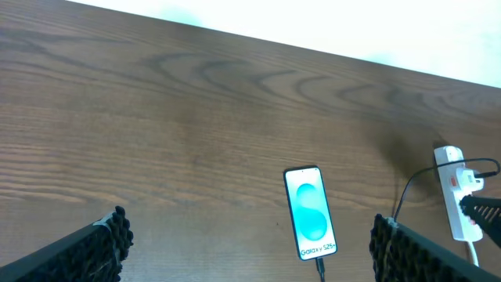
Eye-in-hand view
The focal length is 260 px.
Question: Could you tell me how far to the left or right the phone at pixel (311, 211) is from the fingers? I need it in cm. Number only. Use signs: + is right.
Answer: 10.7

Question: Give the along-axis distance from the fingertip plane to the phone at pixel (311, 211). I need it in cm. Number only.
Answer: 29.0

